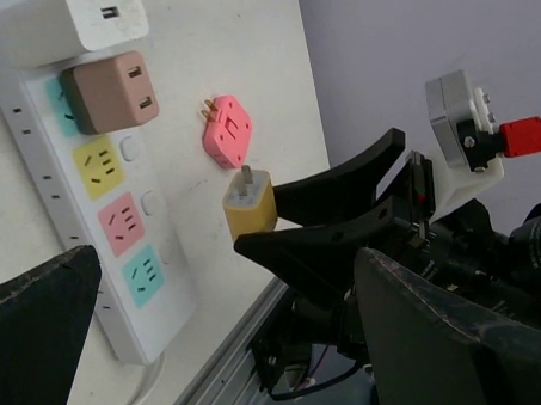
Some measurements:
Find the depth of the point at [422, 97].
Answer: Maybe 71.6 cm.
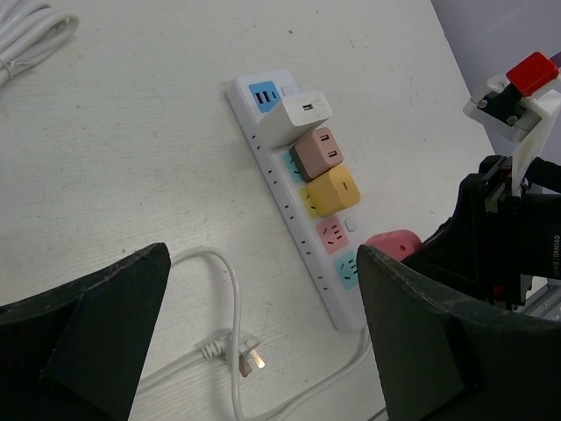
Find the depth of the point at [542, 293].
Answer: Maybe 60.8 cm.
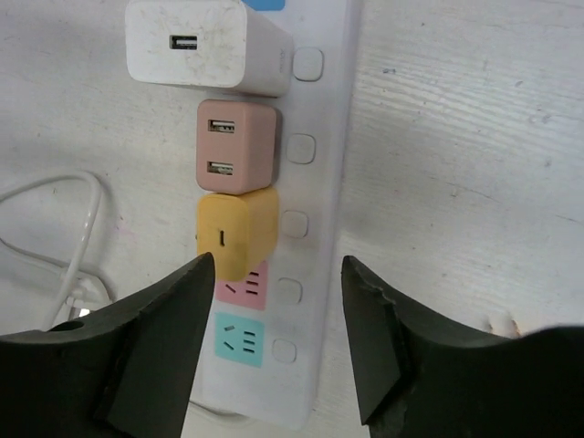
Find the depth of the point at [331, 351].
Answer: Maybe 24.9 cm.
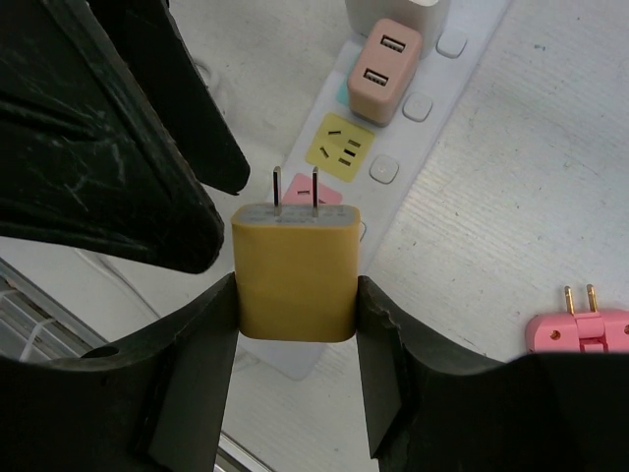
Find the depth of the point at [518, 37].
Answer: Maybe 24.7 cm.
